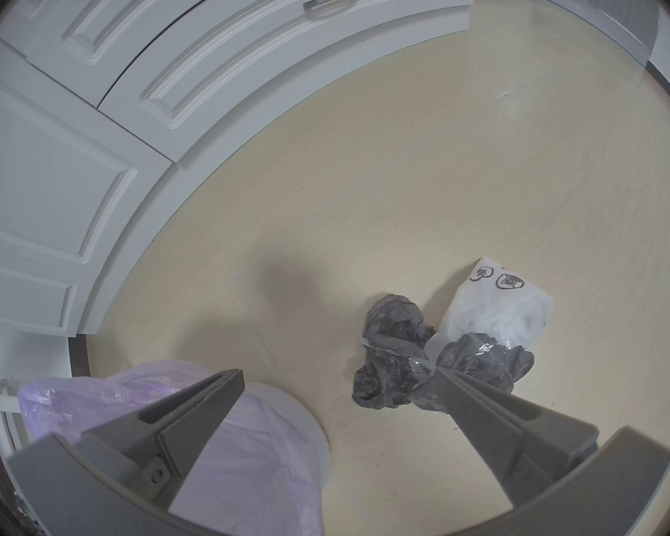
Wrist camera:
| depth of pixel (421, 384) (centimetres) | 14.7 |
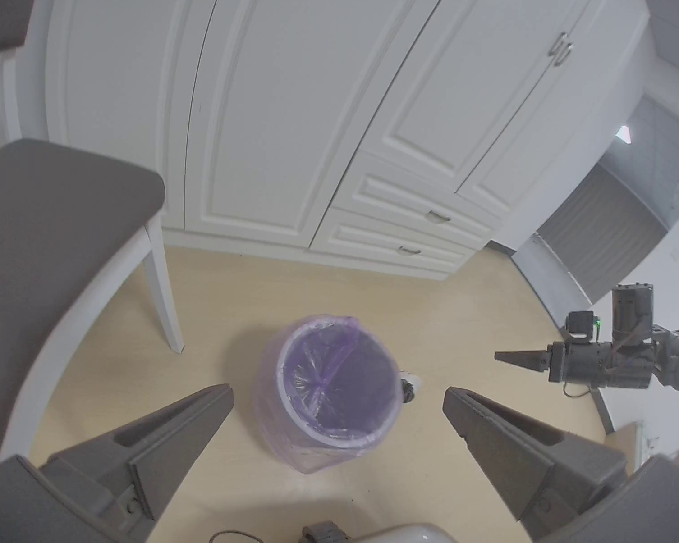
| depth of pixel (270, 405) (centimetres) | 33.7 |
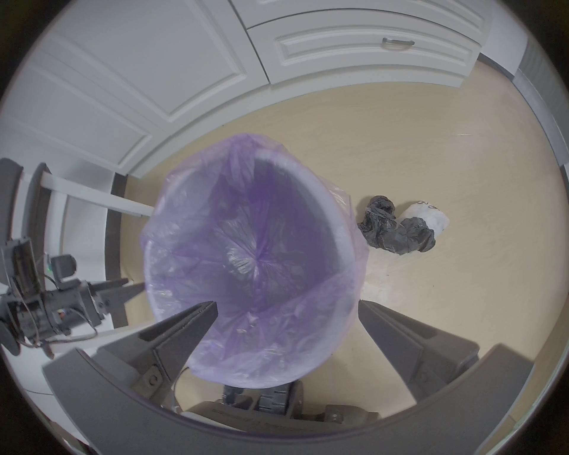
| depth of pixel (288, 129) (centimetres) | 40.6 |
